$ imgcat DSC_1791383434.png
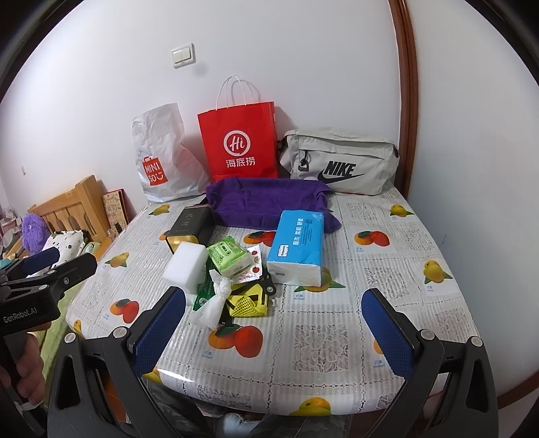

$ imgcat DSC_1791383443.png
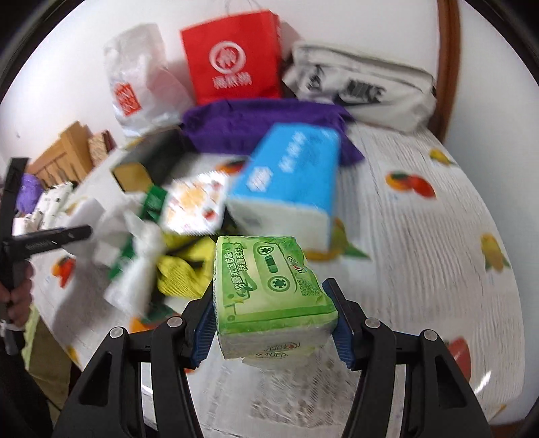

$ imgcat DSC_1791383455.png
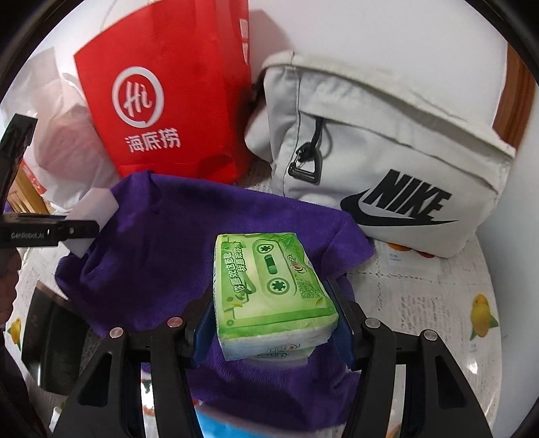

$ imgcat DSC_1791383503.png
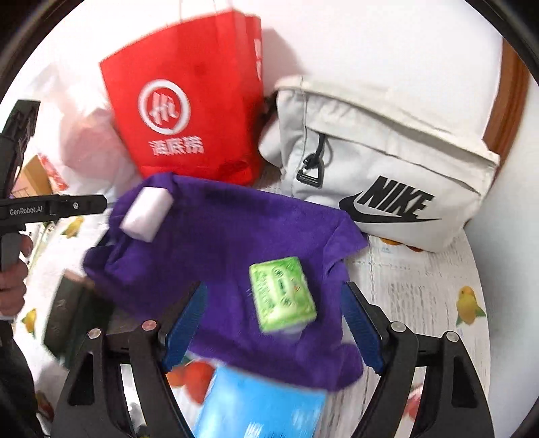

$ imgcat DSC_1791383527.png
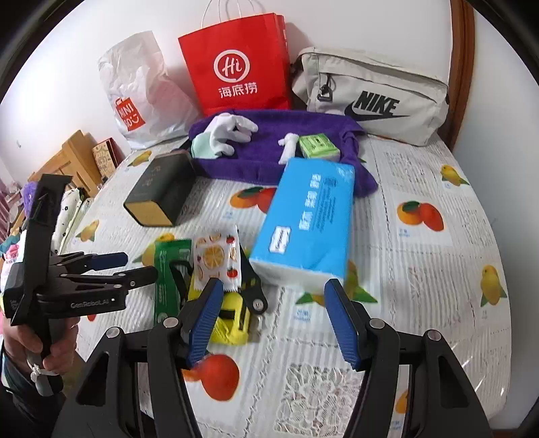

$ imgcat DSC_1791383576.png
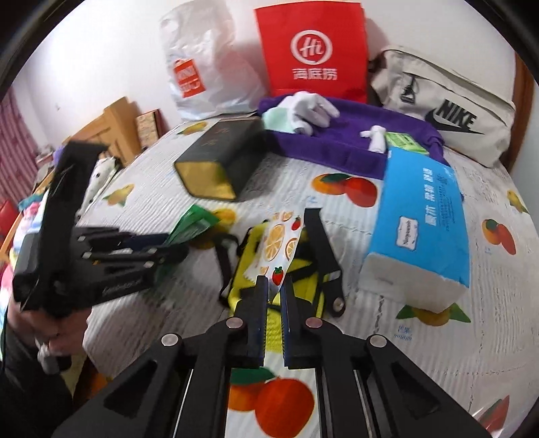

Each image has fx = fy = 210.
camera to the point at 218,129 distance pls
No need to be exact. 26 cm.
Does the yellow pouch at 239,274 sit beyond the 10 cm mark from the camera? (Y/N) Y.
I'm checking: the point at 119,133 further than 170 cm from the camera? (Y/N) N.
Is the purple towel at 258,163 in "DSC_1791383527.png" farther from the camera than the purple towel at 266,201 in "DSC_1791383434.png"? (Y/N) N.
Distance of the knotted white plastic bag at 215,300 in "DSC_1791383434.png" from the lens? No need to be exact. 30 cm.
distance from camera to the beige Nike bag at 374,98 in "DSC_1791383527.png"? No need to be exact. 32 cm.
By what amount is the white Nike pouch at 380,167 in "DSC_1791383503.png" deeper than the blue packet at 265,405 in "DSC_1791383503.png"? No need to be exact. 9 cm.
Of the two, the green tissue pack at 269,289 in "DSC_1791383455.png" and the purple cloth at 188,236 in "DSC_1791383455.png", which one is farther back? The purple cloth.
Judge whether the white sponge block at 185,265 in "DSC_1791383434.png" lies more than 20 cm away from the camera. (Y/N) Y.
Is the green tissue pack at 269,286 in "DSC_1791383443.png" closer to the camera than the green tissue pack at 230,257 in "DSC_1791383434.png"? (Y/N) Y.
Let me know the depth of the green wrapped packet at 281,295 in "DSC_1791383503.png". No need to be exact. 19 cm.
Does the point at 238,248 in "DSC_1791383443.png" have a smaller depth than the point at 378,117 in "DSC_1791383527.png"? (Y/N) Y.
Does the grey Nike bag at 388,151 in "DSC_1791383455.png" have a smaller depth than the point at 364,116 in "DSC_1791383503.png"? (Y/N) Y.
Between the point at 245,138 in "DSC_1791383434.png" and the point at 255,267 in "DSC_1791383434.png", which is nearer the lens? The point at 255,267 in "DSC_1791383434.png".
